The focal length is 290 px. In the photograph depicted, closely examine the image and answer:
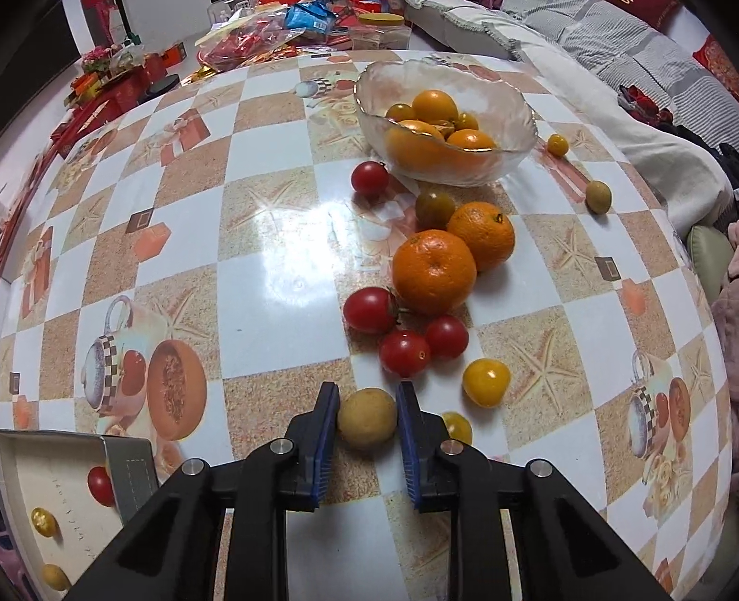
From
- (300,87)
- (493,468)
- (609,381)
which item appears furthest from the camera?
(300,87)

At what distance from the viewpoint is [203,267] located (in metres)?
0.149

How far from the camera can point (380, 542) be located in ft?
0.324

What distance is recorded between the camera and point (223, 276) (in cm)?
14.8

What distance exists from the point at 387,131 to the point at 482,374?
0.131 meters

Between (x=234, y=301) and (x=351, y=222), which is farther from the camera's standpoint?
(x=351, y=222)

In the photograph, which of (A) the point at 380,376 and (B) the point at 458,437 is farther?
(A) the point at 380,376

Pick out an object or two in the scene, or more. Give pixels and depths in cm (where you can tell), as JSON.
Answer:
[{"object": "tan round fruit", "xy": [367, 419], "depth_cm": 10.4}, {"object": "shallow box", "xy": [11, 471]}, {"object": "glass bowl", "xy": [508, 108]}, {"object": "red tomato", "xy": [99, 485]}]

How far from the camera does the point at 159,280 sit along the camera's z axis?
5.73 inches

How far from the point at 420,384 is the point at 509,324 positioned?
5.9cm

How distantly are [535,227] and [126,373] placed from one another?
27.0 cm

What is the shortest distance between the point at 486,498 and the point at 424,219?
13.3 centimetres

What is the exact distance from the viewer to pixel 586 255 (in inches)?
6.53

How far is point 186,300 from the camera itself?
0.463 ft

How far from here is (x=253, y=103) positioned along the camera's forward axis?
0.224 metres

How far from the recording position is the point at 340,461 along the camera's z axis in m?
0.114

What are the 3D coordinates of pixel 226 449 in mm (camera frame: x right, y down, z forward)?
(-66, 68, 112)

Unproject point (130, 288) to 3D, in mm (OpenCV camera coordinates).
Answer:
(-153, -10, 143)
